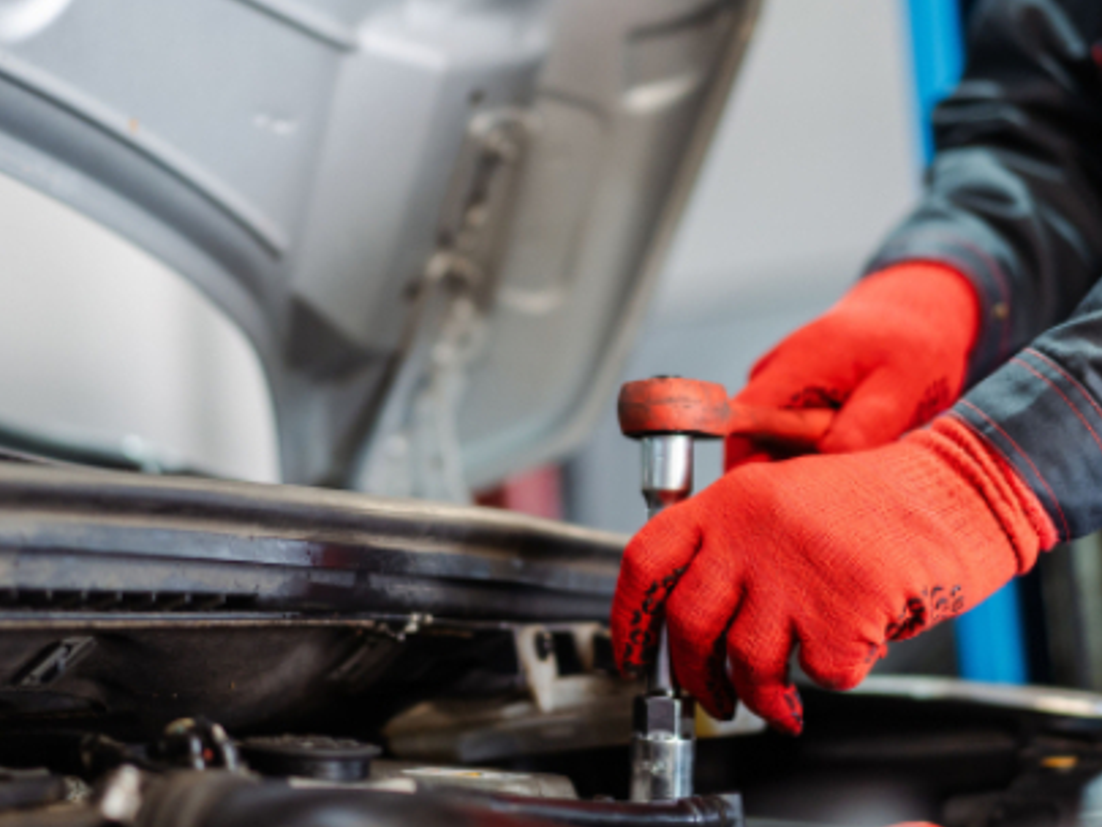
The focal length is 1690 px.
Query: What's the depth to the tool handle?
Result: 65.7 centimeters.
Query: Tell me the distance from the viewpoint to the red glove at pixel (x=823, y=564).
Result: 61.1 centimeters.
